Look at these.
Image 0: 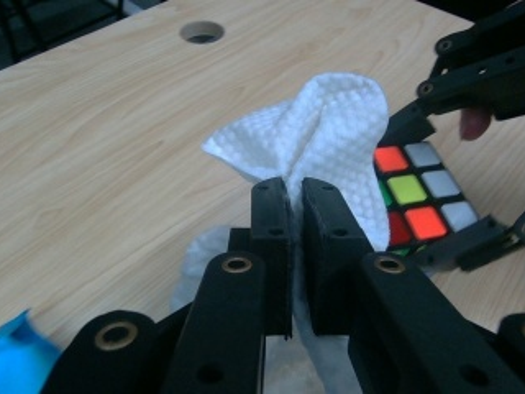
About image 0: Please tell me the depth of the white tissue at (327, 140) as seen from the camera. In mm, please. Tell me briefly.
Maybe 113 mm.
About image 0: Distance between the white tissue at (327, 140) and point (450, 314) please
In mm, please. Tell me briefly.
Estimated: 68 mm.
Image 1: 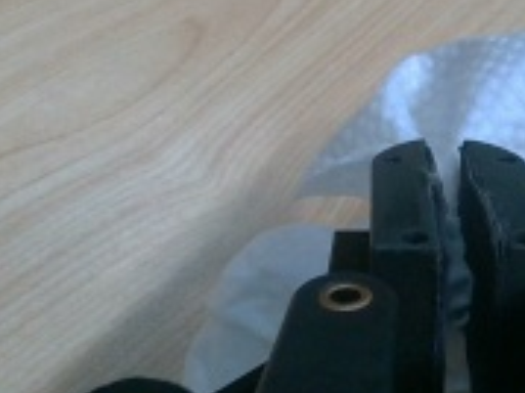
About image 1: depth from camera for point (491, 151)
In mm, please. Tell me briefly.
Depth: 98 mm.
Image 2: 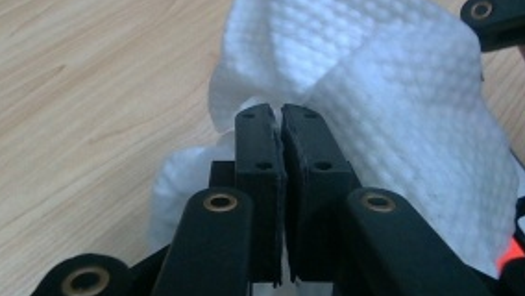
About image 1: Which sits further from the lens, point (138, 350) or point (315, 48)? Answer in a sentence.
Point (315, 48) is farther.
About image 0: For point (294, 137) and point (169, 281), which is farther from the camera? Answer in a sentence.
Point (169, 281) is more distant.
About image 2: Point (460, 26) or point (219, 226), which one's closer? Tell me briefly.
point (219, 226)
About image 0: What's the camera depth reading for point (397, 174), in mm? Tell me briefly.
About 171 mm.
